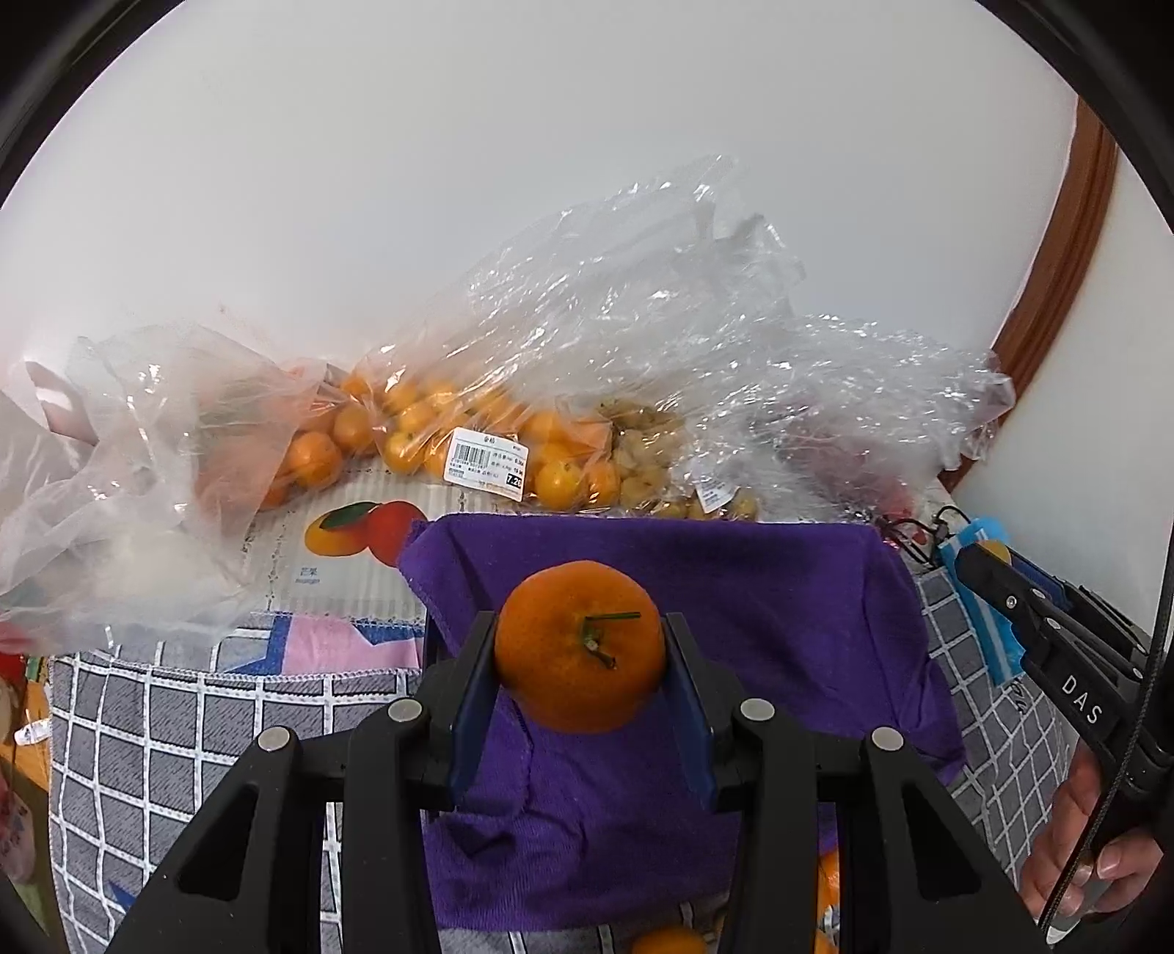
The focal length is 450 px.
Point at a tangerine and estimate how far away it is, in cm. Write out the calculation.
Position in the image: (580, 641)
Opposite edges: (494, 646), (664, 646)
Size in the image = 664 - 494 = 170 px
Physical size: about 3.8 cm
Distance = focal length * physical size / size in the image = 450 * 3.8 / 170 = 10.1 cm
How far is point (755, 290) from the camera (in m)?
0.273
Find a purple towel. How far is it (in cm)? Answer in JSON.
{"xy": [569, 829], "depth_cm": 17.4}
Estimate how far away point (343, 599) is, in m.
0.232
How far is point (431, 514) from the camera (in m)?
0.287
